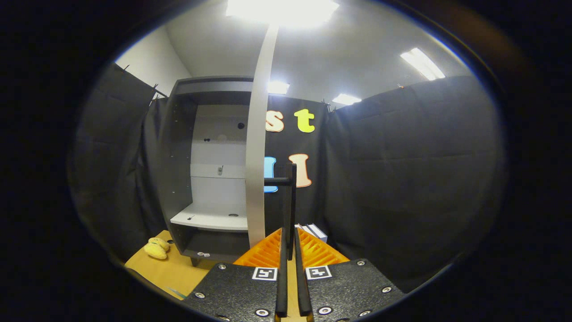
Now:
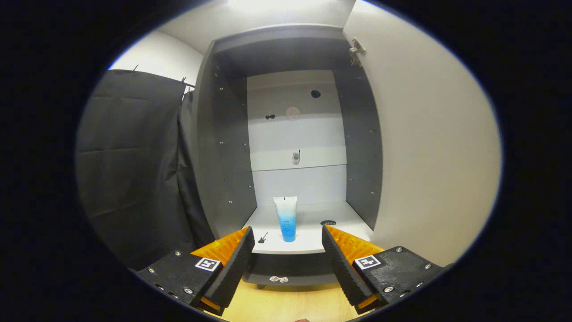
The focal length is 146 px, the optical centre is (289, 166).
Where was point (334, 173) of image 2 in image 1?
[243, 184]
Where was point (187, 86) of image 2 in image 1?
[156, 92]
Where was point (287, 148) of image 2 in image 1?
[215, 163]
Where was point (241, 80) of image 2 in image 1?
[193, 107]
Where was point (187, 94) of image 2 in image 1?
[154, 100]
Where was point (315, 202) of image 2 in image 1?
[230, 203]
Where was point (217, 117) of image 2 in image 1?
[173, 142]
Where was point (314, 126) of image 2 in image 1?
[234, 150]
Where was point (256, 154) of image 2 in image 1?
[194, 164]
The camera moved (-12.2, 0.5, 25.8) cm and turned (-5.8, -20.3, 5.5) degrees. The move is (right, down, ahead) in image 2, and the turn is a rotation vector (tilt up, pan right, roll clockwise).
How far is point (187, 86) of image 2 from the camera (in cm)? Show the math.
In image 1: (156, 92)
Lens distortion: too large to triangulate
Depth by eye ≈ 88.5 cm
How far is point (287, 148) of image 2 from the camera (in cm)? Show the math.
In image 1: (215, 163)
Lens distortion: too large to triangulate
Depth by eye ≈ 51.7 cm
